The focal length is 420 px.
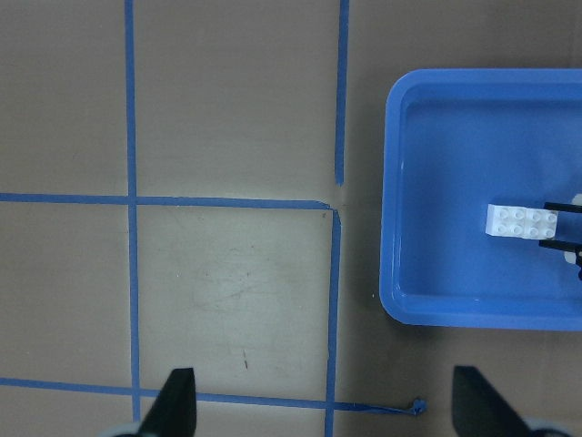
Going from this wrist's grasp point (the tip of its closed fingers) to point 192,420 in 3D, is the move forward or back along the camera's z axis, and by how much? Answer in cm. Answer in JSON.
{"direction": "back", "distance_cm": 2.0}

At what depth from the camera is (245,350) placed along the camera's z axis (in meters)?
0.510

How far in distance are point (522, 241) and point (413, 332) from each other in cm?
15.8

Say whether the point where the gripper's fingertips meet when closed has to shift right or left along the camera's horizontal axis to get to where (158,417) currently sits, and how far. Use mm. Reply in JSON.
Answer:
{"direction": "left", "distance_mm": 48}

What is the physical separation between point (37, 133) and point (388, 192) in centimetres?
41.8

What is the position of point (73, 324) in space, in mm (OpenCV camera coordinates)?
(-278, 134, 527)

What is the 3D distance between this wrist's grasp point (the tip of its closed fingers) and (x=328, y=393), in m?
0.379

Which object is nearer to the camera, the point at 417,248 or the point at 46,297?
the point at 417,248

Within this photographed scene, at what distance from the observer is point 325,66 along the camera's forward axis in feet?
1.524

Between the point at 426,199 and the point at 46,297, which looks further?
the point at 46,297

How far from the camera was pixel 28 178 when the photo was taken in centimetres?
51.1

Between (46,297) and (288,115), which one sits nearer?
(288,115)

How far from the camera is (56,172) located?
0.506 meters

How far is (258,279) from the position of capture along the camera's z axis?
49.8 centimetres

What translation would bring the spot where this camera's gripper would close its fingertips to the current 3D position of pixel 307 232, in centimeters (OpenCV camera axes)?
(0.3, -4.1, 32.6)

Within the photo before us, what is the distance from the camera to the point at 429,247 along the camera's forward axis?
0.474 m

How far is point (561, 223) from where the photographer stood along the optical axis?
0.459m

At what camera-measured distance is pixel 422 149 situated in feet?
1.519

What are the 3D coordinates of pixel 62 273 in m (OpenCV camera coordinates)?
(-0.288, 0.069, 0.520)

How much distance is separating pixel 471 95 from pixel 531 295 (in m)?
0.232

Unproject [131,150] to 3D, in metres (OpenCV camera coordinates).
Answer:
(-0.193, -0.079, 0.495)

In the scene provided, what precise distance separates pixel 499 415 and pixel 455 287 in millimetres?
385

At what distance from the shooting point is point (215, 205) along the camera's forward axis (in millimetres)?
493

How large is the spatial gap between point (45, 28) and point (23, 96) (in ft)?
0.272

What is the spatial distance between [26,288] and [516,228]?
581 millimetres
